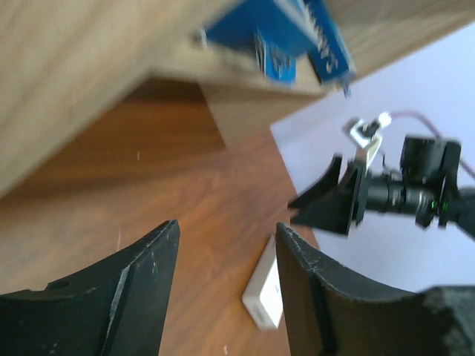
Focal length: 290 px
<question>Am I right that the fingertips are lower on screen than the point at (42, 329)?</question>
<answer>No.</answer>
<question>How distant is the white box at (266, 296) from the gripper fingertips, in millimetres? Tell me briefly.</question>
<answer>The gap from the gripper tips to the white box at (266, 296) is around 311 mm.</answer>
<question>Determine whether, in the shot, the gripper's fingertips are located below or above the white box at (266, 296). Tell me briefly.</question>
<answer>The gripper's fingertips appear above the white box at (266, 296) in the shot.</answer>
